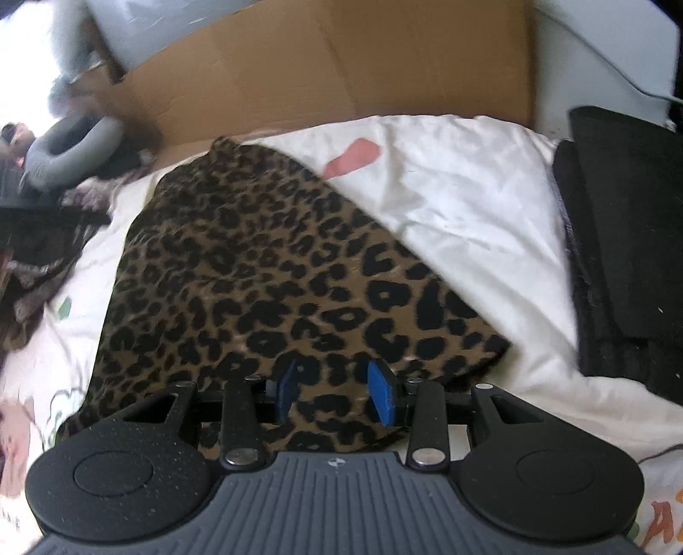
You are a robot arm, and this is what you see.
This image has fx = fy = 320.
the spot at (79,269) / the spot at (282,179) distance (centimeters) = 38.3
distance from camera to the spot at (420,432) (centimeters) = 6.5
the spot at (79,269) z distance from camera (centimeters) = 38.6
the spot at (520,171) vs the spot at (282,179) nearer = spot at (520,171)
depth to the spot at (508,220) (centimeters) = 22.0
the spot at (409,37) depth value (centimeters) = 25.0
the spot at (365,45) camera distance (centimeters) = 27.9
